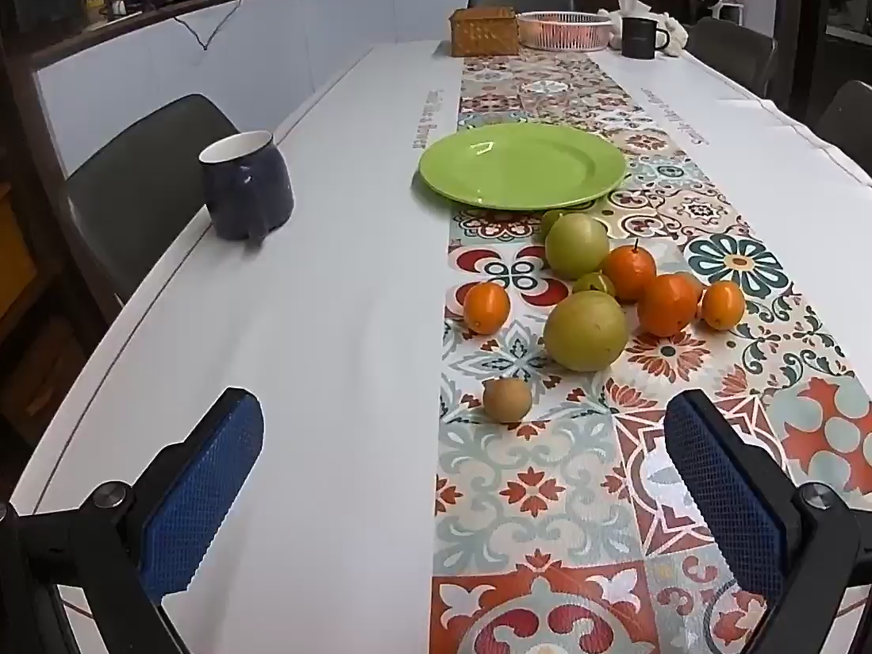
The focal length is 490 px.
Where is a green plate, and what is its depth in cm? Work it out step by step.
Position in the image: (524, 165)
Edge pixels: (418, 166), (627, 166)
Size in the image = 627 - 418 = 209 px
Real size ≈ 21.6 cm
Distance from the camera = focal length × real size / size in the image = 490 × 21.6 / 209 = 50.6 cm
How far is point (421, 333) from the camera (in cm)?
32.4
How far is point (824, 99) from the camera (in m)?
1.727
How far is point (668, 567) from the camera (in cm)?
17.7
